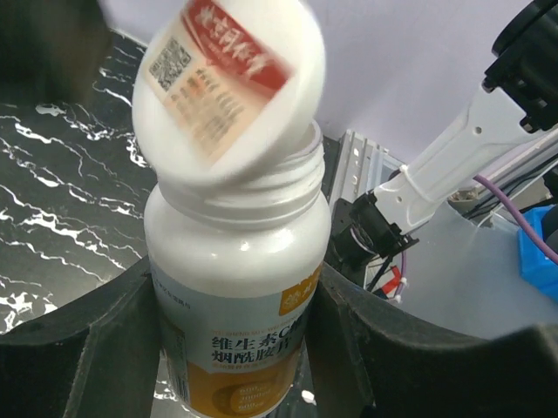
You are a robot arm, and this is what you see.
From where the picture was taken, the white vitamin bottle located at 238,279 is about 8.4cm away.
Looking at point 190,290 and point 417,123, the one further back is point 417,123.
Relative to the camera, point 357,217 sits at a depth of 51.0cm.
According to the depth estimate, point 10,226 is 40.7cm from the camera.
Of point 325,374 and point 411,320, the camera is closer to point 411,320.
